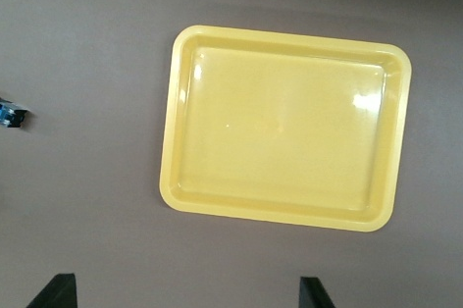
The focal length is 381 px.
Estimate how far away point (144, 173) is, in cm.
57.4
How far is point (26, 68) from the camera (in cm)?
57.4
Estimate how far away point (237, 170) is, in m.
0.566
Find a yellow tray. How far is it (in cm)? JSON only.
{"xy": [287, 129], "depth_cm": 55.8}
